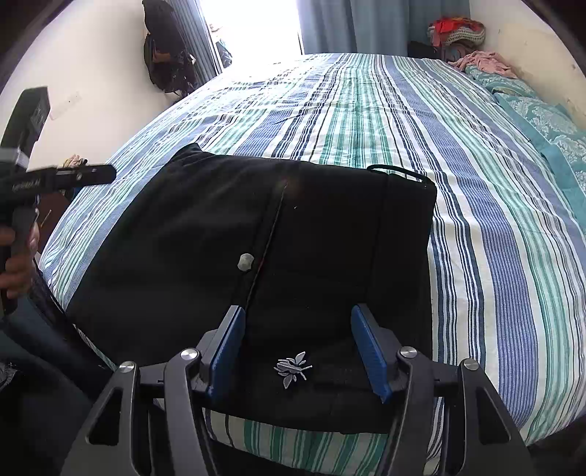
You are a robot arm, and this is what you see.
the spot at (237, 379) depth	105mm
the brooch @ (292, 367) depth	106mm
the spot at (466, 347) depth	118mm
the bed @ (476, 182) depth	217mm
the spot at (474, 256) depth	158mm
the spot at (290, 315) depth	119mm
